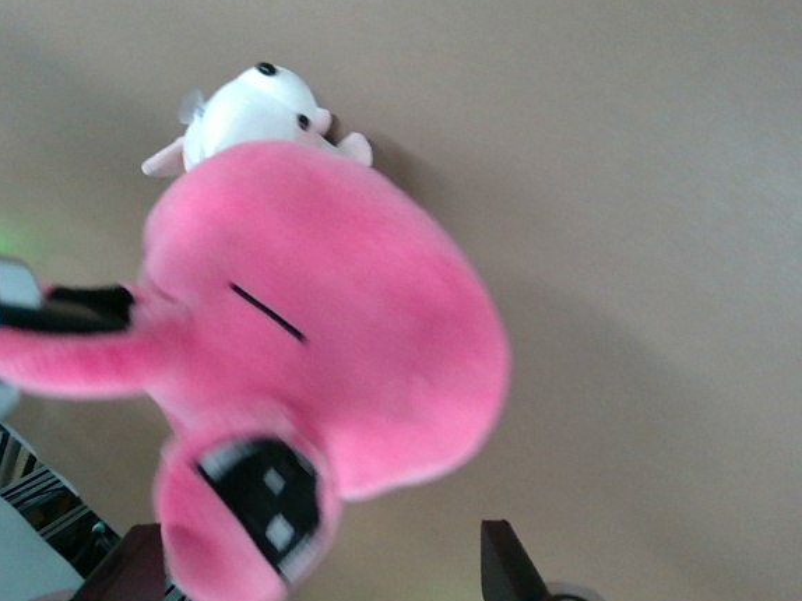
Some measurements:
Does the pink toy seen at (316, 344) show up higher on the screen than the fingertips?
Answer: Yes.
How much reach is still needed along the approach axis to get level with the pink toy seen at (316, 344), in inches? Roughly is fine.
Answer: Approximately 5 in.
